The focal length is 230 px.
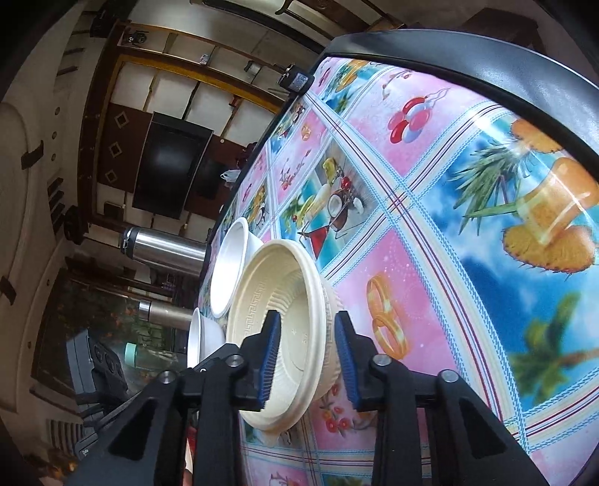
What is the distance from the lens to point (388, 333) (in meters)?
0.121

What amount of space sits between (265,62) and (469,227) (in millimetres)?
2212

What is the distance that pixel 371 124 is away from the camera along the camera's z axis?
0.575 feet

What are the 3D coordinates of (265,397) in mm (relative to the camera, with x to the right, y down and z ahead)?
(-14, 48, 67)

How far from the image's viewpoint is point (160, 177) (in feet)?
6.834

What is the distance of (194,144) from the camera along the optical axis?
1933mm

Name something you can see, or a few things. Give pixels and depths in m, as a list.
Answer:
- cream ribbed bowl (285, 299): 0.195 m

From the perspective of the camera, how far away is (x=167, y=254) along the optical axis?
24.59 inches

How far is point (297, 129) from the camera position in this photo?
350mm

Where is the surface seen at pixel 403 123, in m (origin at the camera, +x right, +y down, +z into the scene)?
(0.073, -0.101, 0.141)

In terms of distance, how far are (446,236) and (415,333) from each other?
0.052 metres

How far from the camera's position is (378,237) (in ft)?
0.477

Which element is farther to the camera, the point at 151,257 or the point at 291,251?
the point at 151,257

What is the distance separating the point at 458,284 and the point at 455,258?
0.042 feet

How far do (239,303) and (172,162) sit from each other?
249.6cm

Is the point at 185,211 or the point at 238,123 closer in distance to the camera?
the point at 238,123

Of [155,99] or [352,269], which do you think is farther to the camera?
[155,99]

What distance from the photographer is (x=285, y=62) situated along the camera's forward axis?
1496 millimetres
